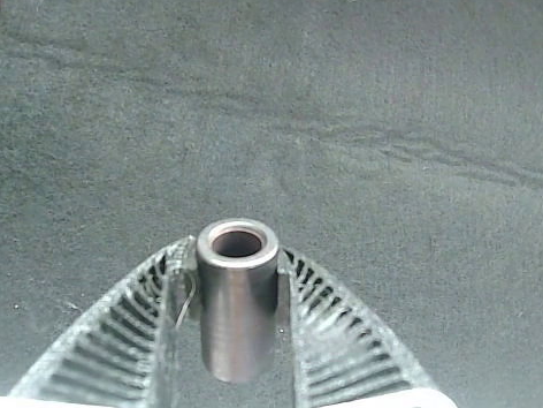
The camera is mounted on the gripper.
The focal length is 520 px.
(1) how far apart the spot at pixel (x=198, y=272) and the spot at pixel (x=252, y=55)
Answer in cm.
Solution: ~19 centimetres
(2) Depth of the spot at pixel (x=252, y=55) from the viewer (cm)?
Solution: ~29 centimetres
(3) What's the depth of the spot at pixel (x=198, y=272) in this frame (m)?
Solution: ~0.12 metres
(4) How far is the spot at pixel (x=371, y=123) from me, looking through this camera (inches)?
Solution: ~12 inches
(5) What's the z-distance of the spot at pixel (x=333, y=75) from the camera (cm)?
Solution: ~31 centimetres
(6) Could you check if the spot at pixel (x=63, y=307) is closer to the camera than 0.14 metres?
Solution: No
